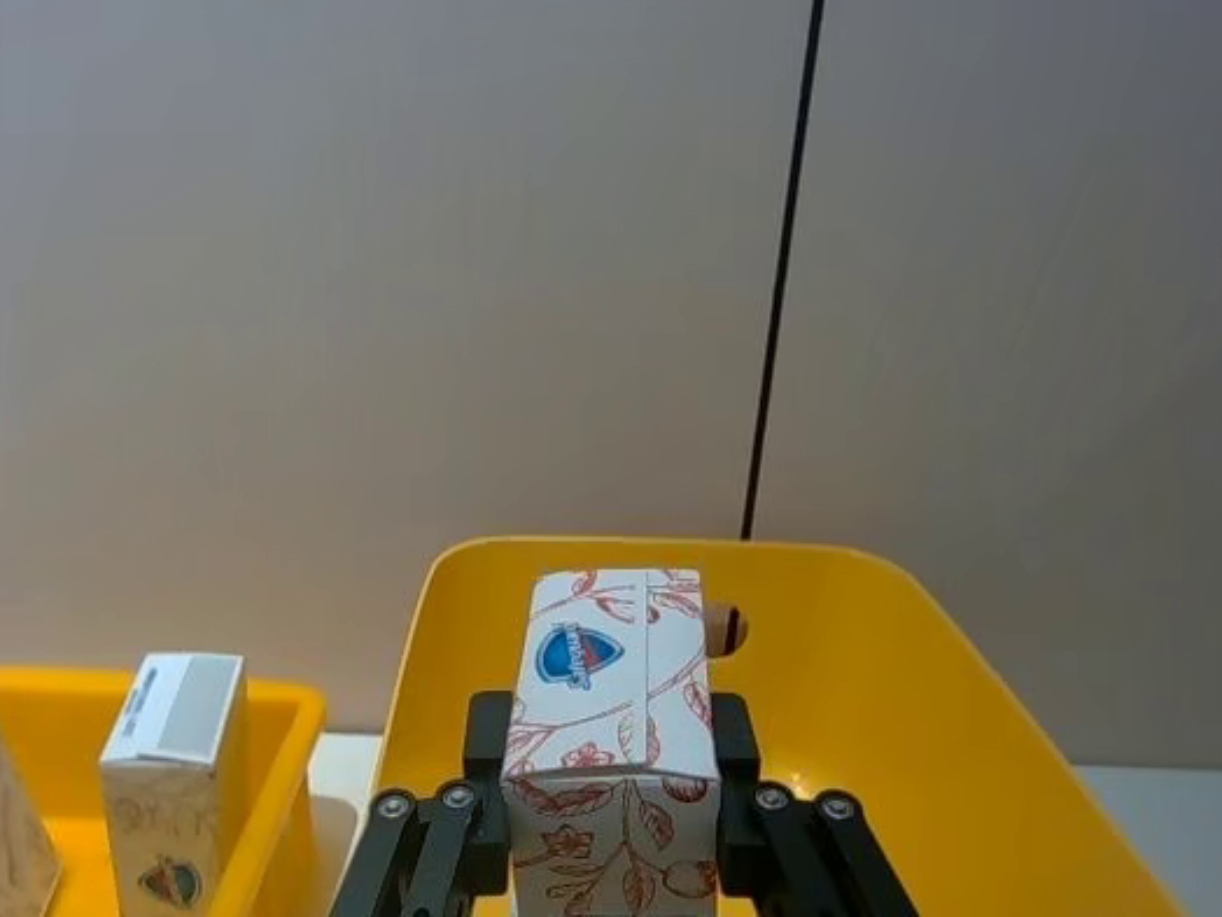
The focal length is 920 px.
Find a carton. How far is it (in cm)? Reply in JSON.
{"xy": [607, 771], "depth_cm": 14.9}
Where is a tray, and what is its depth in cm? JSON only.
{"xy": [871, 696], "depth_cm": 40.0}
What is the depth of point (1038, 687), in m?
0.45
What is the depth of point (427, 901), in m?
0.13
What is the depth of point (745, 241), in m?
0.36
